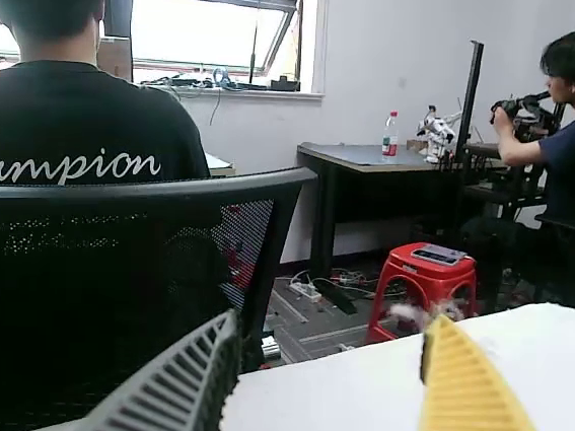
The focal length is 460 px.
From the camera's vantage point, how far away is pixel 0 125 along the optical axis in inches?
20.08

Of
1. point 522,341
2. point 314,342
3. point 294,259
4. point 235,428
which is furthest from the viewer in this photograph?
point 294,259

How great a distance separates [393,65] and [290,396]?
1.88m

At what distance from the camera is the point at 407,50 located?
6.643ft

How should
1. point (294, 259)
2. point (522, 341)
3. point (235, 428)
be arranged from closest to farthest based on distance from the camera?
point (235, 428) < point (522, 341) < point (294, 259)

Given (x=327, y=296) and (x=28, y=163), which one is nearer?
(x=28, y=163)

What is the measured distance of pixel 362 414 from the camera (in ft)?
1.22

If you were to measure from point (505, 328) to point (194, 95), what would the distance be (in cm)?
143.8

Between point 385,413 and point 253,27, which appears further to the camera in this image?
point 253,27

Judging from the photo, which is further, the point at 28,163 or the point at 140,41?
the point at 140,41

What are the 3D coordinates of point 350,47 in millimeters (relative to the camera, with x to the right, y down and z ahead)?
(256, -689, 1911)

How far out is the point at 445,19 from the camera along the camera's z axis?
6.725ft

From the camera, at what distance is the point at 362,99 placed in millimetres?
2005

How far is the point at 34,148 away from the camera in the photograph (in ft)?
1.70

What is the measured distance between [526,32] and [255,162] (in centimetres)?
146.6

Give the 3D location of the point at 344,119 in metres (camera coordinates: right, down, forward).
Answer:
(0.242, -0.412, 1.989)

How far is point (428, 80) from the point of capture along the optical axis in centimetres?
211.9

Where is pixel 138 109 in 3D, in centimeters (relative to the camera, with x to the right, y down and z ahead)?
(-18.7, -13.4, 57.4)

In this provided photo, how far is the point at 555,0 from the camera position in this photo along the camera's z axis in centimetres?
222.8

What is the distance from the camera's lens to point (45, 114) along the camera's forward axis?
0.53 metres

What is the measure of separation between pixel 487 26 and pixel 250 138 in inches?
48.21

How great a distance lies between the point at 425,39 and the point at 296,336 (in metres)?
1.40

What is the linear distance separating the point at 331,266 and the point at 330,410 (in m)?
1.57
